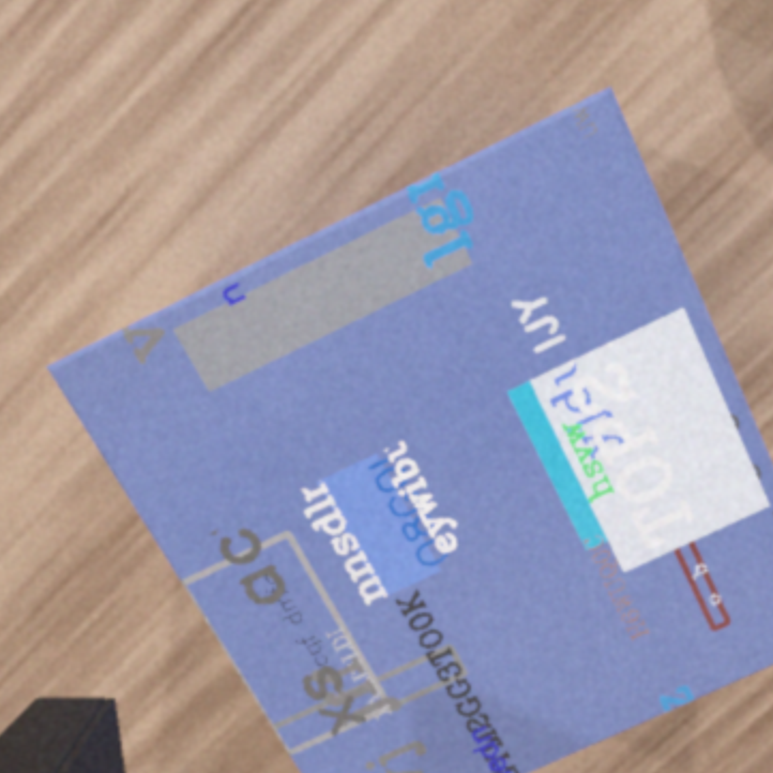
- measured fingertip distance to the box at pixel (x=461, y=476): 4.2cm
